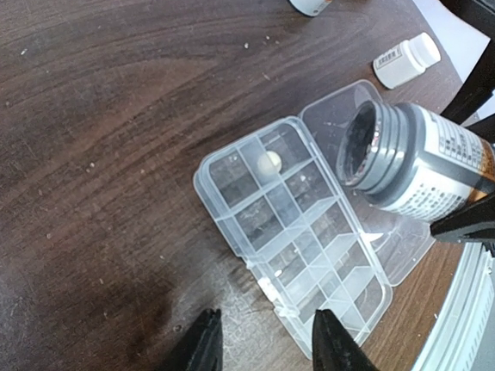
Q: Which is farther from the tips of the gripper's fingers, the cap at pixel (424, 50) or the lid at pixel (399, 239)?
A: the cap
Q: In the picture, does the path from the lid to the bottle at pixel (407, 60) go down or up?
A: up
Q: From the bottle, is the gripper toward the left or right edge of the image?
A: left
